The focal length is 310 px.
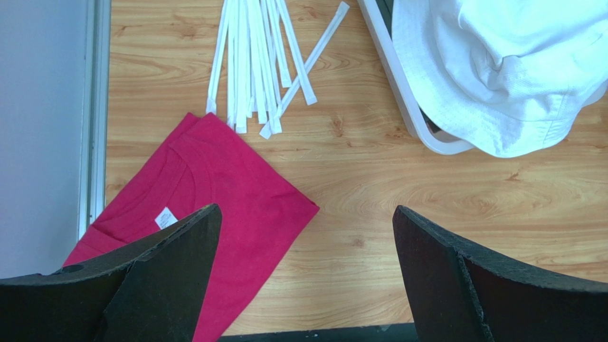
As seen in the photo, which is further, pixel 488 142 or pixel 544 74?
pixel 488 142

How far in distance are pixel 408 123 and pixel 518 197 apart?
216 mm

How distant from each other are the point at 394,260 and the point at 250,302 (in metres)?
0.211

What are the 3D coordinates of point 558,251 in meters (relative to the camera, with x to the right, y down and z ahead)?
(0.383, 0.119, 0.467)

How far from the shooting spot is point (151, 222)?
0.401 m

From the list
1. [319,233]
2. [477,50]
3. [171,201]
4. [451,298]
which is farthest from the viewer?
[319,233]

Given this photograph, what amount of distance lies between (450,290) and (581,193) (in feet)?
1.807

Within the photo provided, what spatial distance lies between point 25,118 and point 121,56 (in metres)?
0.144

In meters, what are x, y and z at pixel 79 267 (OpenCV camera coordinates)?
(-0.057, 0.023, 0.076)

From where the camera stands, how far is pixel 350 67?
464 mm

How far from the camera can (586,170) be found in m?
0.484

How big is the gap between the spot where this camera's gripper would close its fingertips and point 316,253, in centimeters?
30.0

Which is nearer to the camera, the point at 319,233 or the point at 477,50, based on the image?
the point at 477,50

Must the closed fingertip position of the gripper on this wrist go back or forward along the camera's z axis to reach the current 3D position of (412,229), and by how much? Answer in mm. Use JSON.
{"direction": "back", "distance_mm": 29}

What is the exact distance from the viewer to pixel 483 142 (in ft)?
1.158

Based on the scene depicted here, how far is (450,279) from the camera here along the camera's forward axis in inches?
3.51

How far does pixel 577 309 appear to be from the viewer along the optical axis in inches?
1.89

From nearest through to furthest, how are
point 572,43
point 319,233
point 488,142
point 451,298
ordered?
1. point 451,298
2. point 572,43
3. point 488,142
4. point 319,233

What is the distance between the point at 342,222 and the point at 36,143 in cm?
40.4

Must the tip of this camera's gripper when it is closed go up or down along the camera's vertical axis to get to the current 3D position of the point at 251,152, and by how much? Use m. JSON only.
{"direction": "up", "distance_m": 0.049}

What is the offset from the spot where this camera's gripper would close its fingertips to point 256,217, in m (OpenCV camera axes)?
(-0.069, 0.040, 0.267)

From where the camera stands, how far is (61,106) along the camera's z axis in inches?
16.27

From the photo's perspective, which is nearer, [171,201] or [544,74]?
[544,74]

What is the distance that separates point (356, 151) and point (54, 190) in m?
0.412

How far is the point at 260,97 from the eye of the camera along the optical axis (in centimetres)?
43.8

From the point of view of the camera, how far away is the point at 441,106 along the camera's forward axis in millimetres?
370

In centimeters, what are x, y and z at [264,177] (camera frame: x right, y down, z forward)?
(-6.1, 0.5, 42.6)
